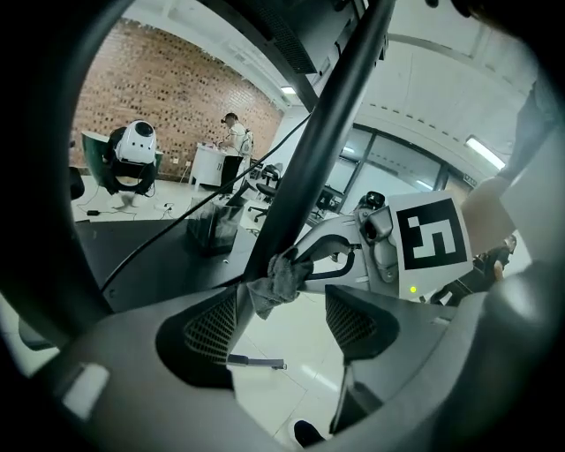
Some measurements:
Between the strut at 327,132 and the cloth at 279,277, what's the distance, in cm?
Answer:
17 cm
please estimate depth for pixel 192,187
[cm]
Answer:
221 cm
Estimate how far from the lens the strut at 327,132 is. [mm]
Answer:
123 mm
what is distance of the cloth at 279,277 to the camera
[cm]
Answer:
14 cm
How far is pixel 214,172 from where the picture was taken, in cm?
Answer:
227 cm
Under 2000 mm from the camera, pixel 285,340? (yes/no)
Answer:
yes
